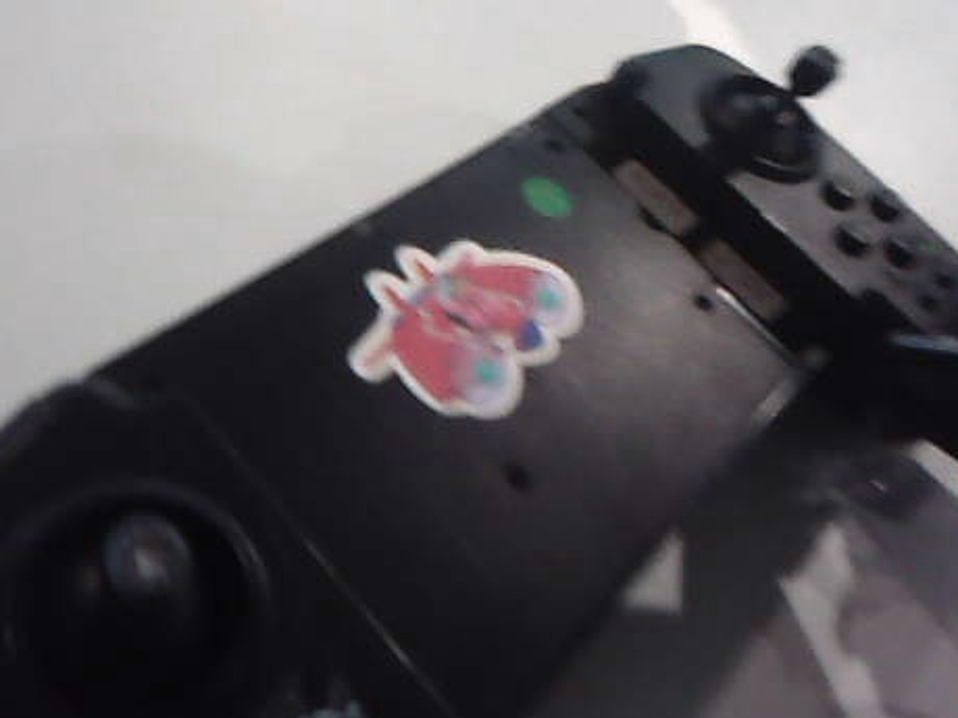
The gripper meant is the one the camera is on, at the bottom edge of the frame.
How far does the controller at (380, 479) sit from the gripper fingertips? 2.2 inches
